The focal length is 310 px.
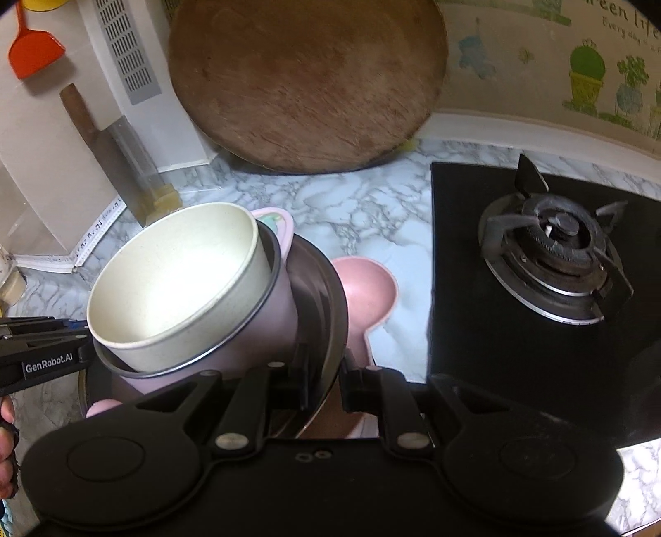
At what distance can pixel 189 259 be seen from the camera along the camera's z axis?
0.178m

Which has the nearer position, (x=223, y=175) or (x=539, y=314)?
(x=539, y=314)

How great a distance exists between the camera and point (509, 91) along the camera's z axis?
375 mm

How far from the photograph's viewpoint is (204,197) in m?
0.501

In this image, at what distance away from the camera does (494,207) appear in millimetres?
346

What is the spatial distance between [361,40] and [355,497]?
1.328 feet

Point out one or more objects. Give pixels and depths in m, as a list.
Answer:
- black gas hob (553, 264): 0.250 m
- pink bear-shaped plate (367, 293): 0.256 m

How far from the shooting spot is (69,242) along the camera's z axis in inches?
14.06

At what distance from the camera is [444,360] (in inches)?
9.69

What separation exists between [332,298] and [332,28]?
33.4cm

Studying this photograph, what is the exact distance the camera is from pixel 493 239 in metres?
0.272

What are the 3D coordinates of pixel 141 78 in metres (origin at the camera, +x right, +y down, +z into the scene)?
(-0.300, -0.330, 0.351)

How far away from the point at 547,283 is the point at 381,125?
0.292 metres

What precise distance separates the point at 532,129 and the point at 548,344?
0.407 m

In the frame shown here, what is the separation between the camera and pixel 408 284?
12.22 inches

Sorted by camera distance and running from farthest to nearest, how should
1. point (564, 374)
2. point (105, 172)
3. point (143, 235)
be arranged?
point (105, 172) → point (564, 374) → point (143, 235)

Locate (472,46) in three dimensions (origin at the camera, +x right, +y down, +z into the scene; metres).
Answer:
(0.232, -0.371, 0.337)

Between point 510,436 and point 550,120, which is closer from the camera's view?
point 510,436
